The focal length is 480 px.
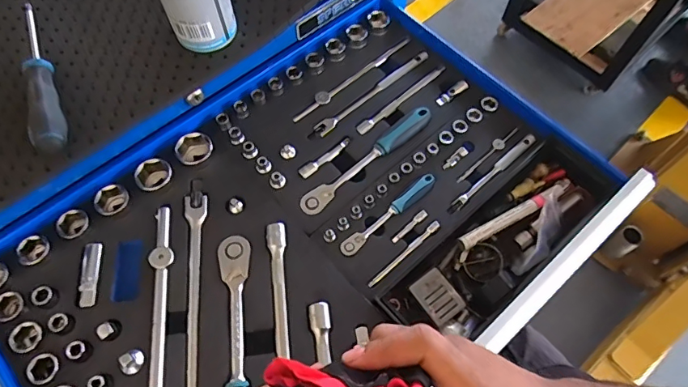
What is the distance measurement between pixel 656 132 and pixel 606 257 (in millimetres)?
605

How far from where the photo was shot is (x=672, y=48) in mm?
1752

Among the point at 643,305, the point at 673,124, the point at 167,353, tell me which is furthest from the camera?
the point at 673,124

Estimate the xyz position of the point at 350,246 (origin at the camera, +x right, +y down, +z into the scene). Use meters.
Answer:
(0.007, 0.055, 0.497)

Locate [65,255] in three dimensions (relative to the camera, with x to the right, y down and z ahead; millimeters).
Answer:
(-288, 64, 494)

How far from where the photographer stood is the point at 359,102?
0.58 m

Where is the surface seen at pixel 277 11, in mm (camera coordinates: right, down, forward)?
(-75, -203, 534)

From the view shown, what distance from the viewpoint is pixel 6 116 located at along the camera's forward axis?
0.48m

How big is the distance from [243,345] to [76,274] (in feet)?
0.62

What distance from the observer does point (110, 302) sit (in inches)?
18.62

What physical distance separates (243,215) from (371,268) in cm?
14.9

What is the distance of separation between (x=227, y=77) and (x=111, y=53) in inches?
5.00

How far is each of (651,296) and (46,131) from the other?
1510 mm

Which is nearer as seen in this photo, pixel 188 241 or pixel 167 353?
pixel 167 353

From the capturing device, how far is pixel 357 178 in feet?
1.76

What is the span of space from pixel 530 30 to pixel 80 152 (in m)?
1.70

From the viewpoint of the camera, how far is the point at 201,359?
0.45m

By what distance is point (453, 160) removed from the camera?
54.6 cm

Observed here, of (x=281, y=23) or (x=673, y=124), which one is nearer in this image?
(x=281, y=23)

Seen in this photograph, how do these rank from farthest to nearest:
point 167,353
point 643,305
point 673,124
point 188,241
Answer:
point 673,124, point 643,305, point 188,241, point 167,353

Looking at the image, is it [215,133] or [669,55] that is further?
[669,55]

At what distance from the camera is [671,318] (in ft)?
3.98

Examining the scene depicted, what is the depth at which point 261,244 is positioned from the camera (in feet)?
1.64
